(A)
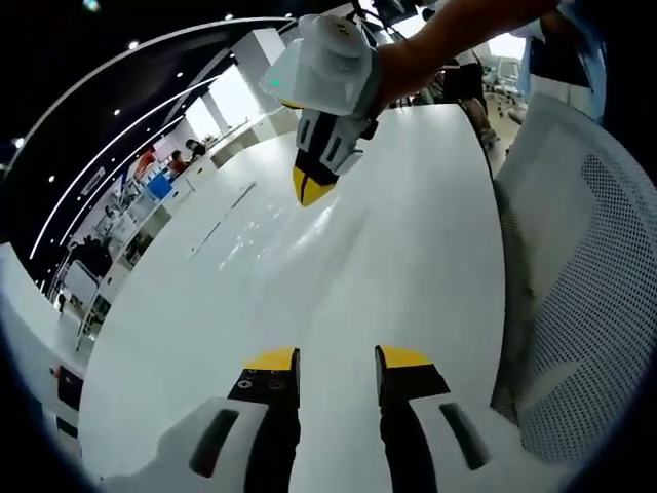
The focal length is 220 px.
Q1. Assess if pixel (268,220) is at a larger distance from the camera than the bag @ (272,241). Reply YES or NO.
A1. YES.

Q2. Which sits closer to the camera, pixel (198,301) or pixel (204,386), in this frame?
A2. Pixel (204,386).

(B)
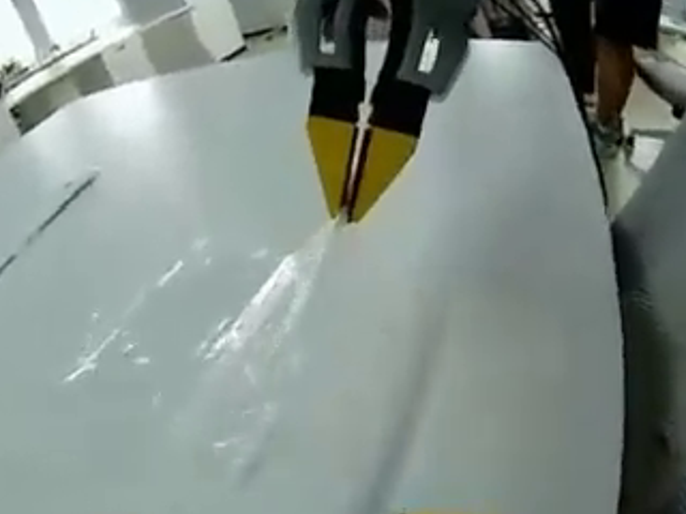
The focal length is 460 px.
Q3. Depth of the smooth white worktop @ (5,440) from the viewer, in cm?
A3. Around 22.8 cm.

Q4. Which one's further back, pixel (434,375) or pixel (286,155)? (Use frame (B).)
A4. Pixel (286,155).

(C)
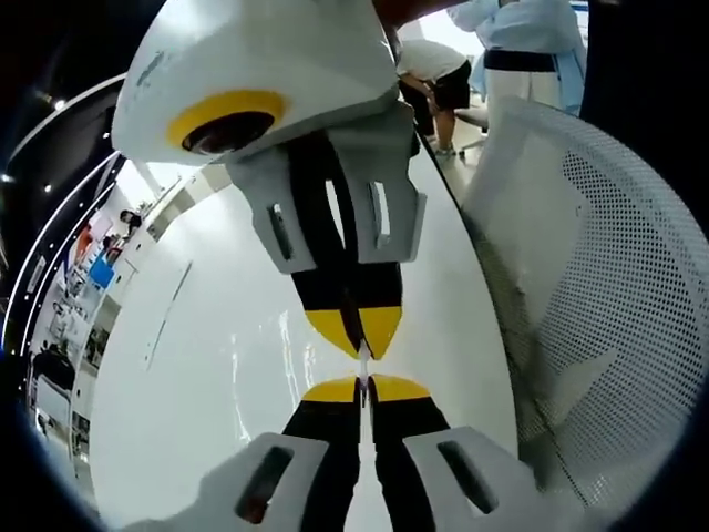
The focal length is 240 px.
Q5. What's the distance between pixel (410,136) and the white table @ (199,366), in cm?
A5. Around 36.2 cm.

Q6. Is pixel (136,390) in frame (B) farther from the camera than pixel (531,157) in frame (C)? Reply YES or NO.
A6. YES.

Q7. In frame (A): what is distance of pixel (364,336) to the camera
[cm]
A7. Around 19.0 cm.

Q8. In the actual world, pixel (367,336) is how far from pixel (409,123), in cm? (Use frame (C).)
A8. Around 10.2 cm.

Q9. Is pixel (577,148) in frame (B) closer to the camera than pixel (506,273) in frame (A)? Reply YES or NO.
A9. NO.

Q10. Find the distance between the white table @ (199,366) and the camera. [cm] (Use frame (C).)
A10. Around 25.7 cm.

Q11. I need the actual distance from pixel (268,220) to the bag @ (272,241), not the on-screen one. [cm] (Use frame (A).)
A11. Around 7.2 cm.

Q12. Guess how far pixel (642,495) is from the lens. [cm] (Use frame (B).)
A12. Around 16.1 cm.

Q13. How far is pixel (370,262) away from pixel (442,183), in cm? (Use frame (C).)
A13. Around 29.2 cm.

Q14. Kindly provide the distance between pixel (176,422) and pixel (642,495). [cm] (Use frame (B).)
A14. Around 25.1 cm.

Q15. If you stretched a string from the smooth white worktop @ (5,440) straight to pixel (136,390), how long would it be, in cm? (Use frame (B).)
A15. Around 11.3 cm.

